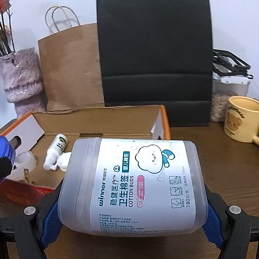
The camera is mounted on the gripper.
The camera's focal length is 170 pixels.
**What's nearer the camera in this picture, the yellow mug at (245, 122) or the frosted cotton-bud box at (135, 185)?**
The frosted cotton-bud box.

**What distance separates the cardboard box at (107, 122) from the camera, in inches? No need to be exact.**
14 inches.

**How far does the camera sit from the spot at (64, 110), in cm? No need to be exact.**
37 centimetres.

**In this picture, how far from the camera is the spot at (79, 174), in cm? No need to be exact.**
9 centimetres.

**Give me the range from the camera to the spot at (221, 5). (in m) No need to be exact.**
0.33 metres.

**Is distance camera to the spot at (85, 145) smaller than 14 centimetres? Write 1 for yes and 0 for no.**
1

